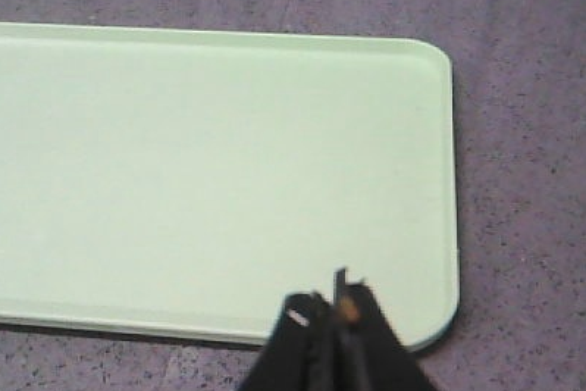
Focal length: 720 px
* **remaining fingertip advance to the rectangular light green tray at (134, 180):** 282 millimeters
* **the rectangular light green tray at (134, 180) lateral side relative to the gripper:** left
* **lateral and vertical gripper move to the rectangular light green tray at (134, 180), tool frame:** 109 millimeters to the left, 92 millimeters down
